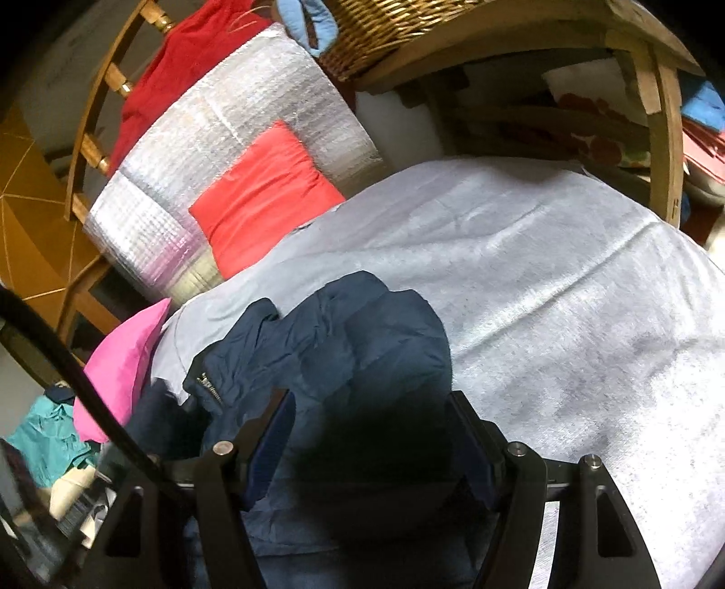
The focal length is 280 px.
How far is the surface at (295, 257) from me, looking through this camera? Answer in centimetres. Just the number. 51
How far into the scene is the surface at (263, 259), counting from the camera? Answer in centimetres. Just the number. 60
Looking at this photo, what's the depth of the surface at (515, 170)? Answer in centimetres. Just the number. 33
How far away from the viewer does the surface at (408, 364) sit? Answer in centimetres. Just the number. 18
